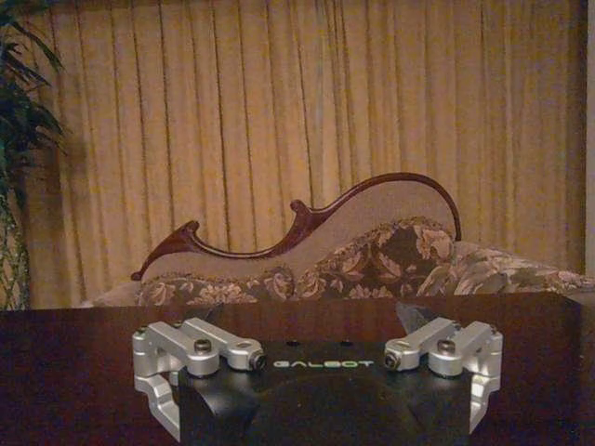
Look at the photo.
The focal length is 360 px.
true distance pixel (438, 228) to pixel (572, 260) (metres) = 1.405
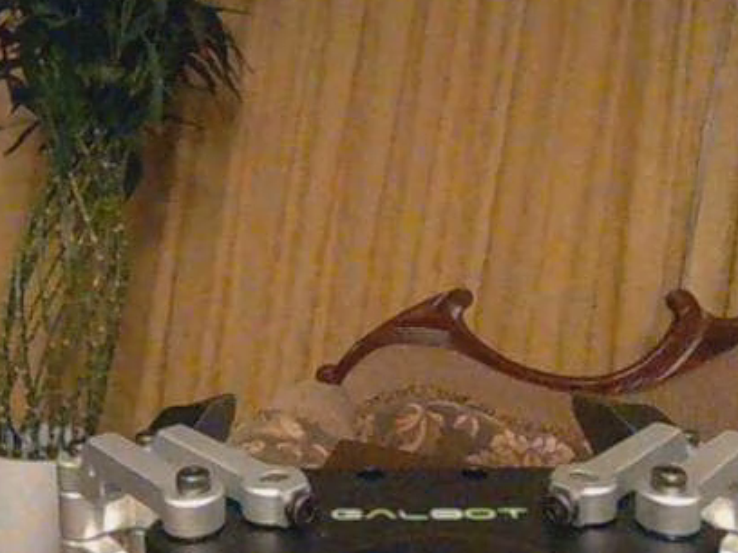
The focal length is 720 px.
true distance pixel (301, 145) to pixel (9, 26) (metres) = 0.960
